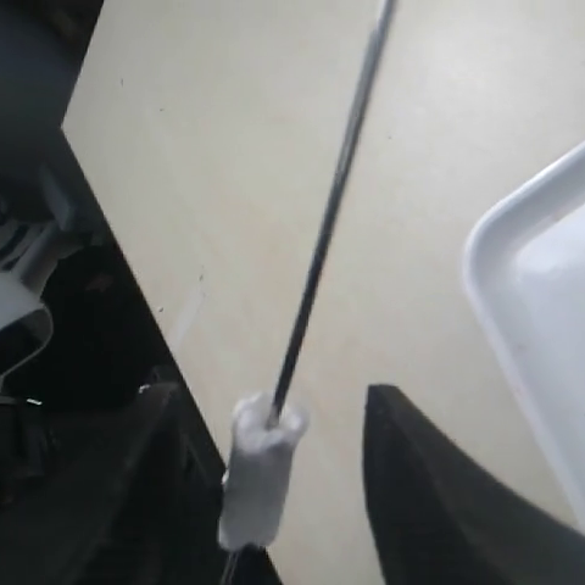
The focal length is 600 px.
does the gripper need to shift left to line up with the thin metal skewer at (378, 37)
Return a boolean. false
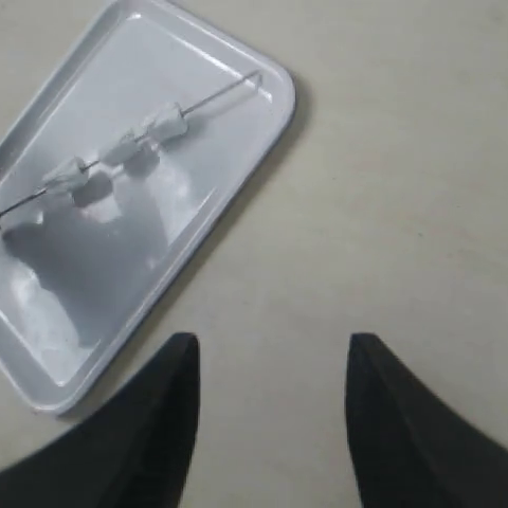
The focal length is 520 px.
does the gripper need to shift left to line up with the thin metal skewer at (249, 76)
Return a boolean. true
